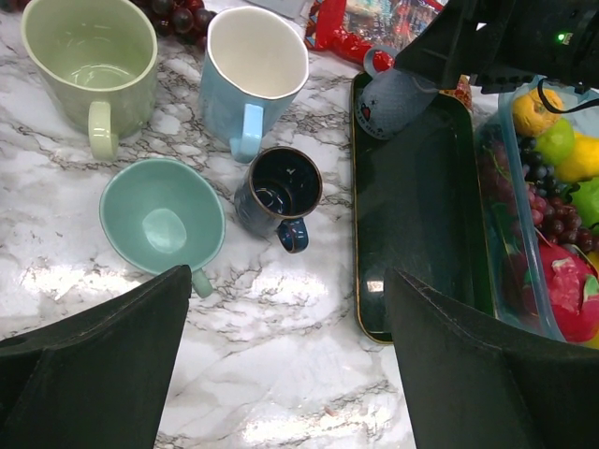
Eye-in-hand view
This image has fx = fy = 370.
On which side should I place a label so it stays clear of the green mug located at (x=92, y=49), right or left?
Right
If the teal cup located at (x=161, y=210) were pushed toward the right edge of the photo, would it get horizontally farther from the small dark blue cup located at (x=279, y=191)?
No
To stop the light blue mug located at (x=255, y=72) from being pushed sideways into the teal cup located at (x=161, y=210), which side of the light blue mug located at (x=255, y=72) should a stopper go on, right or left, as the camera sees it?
Left
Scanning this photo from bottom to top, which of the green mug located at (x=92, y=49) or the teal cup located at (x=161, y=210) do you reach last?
The green mug
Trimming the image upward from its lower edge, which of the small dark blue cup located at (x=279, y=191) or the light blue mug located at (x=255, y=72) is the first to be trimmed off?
The small dark blue cup
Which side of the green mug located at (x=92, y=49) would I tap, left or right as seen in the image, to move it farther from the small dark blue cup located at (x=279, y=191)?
Right
